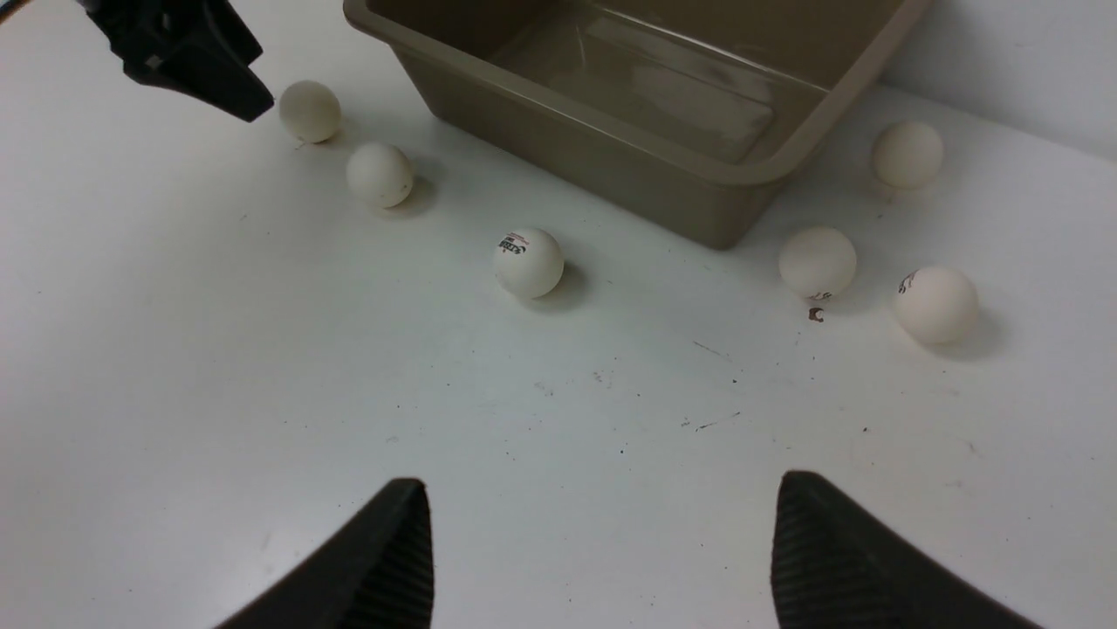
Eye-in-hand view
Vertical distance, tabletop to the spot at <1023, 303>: 0 mm
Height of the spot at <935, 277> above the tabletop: 35 mm
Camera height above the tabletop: 362 mm
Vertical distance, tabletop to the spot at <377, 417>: 0 mm
